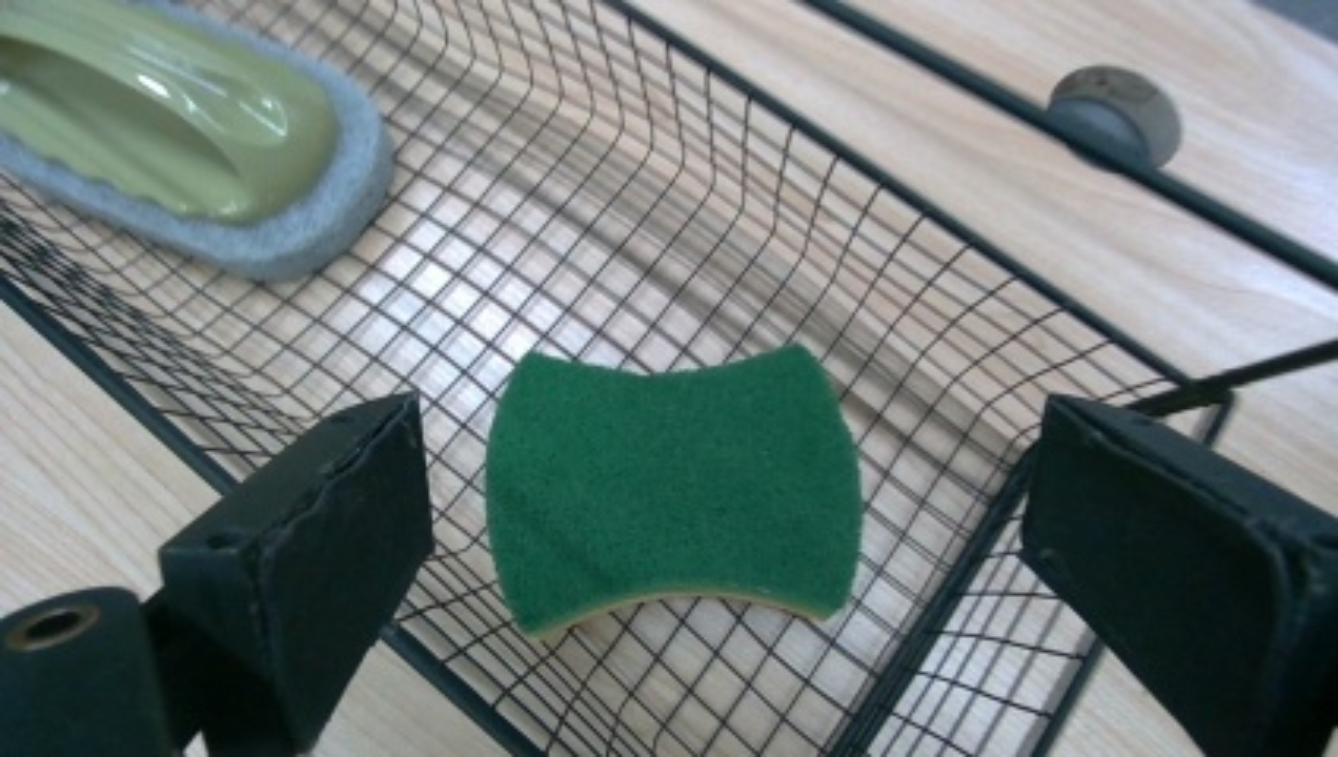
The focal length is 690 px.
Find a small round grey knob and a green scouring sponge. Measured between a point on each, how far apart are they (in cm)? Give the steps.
Small round grey knob: pixel (1115, 118), depth ≈ 27.5 cm
Green scouring sponge: pixel (680, 487), depth ≈ 18.3 cm
Offset in the image plane ≈ 22.2 cm
Depth offset = 27.5 - 18.3 = 9.2 cm
Distance = sqrt(offset in the image plane^2 + depth offset^2) = sqrt(22.2^2 + 9.2^2) = 24.0 cm
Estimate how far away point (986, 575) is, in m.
0.208
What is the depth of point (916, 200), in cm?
15.9
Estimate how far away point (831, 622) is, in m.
0.202
